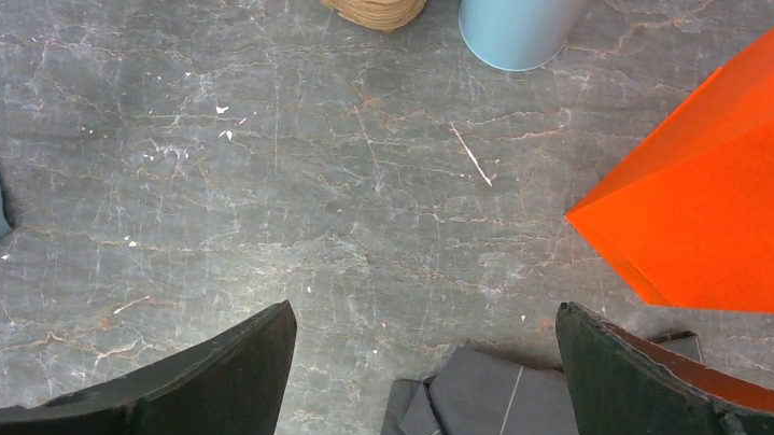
[request] In which lateral direction, left or right, does the orange bag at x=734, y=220 sit relative to the gripper?
[reply] right
[request] Camera-to-orange bag range in centimetres?
[reply] about 24.2 cm
